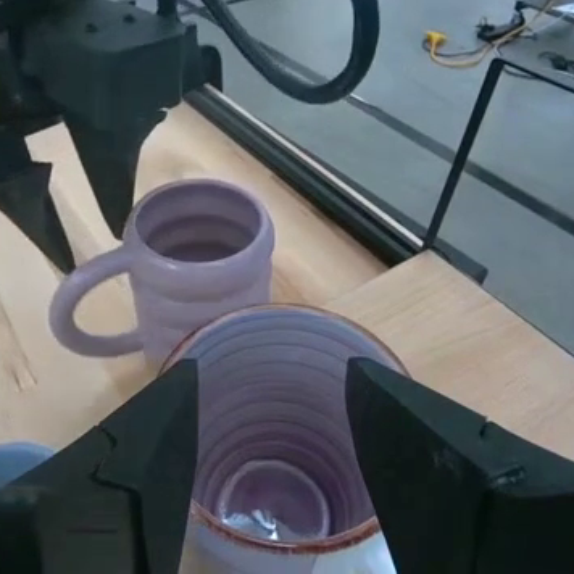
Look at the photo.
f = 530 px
Question: right shift needed to reach the ribbed lavender mug at (x=179, y=278)? (yes/no)
Answer: no

Question: right shift needed to reach the handle? (yes/no)
Answer: no

Question: Given the gripper's current pointing direction, how far ahead of the fingertips is the handle? Use a full sentence.
Answer: The fingertips would draw even with the handle after a forward move of 14.2 cm.

Question: Robot self-check: advance 26 cm in gripper direction; still short of the ribbed lavender mug at (x=179, y=278)? (yes/no)
Answer: no

